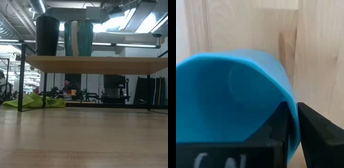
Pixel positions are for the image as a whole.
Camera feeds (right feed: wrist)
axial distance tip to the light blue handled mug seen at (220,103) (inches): 1.2
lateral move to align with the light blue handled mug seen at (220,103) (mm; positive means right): -67
